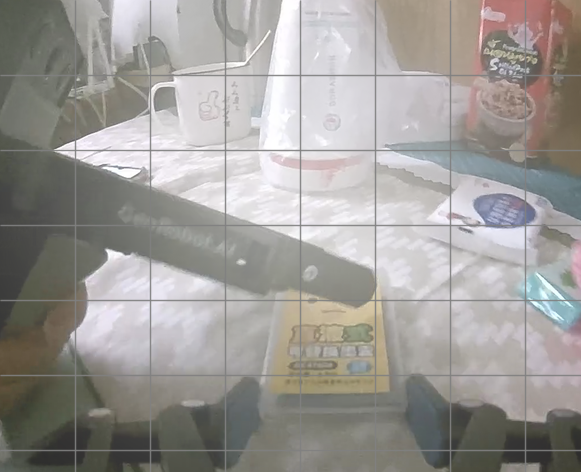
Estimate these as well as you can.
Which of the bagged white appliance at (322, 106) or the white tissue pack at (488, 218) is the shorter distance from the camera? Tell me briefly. The white tissue pack, I think.
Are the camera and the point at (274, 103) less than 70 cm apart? Yes.
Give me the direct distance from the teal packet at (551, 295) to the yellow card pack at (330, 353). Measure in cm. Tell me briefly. Approximately 11.6 cm.
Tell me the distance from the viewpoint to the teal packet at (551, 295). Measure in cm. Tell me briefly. Somewhere near 18.0 cm.
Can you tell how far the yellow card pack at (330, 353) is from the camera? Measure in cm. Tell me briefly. Around 16.2 cm.
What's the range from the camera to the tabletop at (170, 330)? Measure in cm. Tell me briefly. Estimated at 19.4 cm.
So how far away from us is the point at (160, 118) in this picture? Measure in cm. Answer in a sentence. It's 58.4 cm away.
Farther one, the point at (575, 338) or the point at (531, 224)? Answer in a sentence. The farther one is the point at (531, 224).
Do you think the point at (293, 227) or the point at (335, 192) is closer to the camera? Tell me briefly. the point at (293, 227)
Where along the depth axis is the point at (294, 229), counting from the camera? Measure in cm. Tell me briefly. 26.9 cm from the camera.
